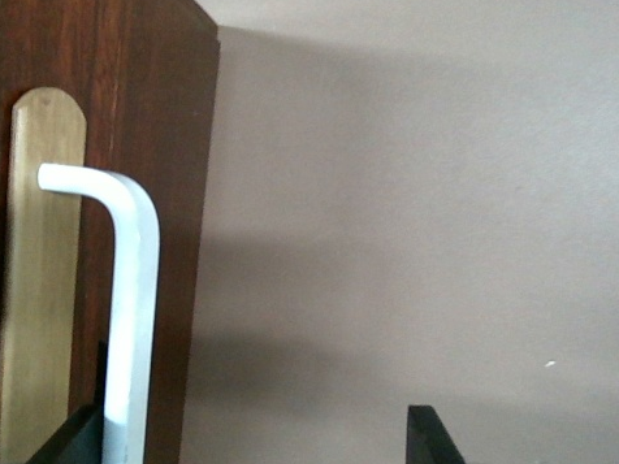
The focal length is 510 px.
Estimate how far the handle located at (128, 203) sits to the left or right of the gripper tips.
3.4 centimeters left
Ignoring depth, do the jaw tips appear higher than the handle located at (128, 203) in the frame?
no
